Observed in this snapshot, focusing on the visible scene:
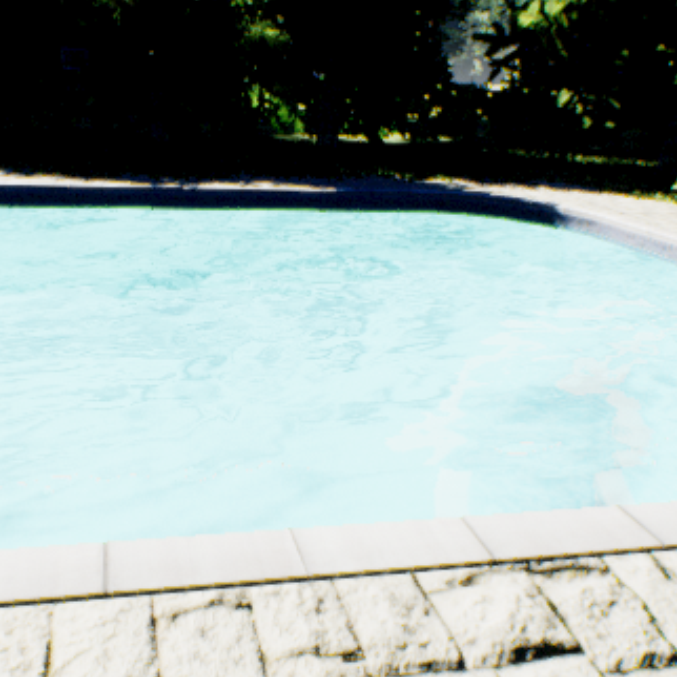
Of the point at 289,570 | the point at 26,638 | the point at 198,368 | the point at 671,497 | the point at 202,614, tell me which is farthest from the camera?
the point at 198,368

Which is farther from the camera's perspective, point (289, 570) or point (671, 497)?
point (671, 497)

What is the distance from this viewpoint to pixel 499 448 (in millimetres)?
7855

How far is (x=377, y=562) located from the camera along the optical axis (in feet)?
9.58

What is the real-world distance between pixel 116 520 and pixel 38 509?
88 centimetres

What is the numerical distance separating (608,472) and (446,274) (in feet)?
25.3

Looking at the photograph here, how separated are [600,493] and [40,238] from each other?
9499 millimetres

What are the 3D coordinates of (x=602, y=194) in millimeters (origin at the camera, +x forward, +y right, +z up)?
(15003, 5253, 2953)

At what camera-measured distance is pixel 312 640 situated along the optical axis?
2.51 meters

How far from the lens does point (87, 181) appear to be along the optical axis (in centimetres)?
1179

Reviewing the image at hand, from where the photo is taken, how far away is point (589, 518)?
3469 millimetres

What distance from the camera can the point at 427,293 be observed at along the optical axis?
14.1m

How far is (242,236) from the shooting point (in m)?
12.5

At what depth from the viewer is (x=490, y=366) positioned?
10.9 metres

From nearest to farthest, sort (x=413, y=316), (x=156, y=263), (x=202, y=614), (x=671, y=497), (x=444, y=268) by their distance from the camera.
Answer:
(x=202, y=614), (x=671, y=497), (x=156, y=263), (x=413, y=316), (x=444, y=268)

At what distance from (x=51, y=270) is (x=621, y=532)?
10.6m

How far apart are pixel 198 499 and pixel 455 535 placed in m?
4.50

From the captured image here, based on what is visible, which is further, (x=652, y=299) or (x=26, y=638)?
(x=652, y=299)

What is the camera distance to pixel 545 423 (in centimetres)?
859

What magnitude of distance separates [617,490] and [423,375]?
14.2 ft

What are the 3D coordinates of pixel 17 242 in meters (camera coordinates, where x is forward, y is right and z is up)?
(11.14, -5.68, 1.70)

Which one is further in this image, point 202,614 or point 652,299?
point 652,299

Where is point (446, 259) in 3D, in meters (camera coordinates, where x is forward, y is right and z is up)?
(13.86, 2.01, 1.55)
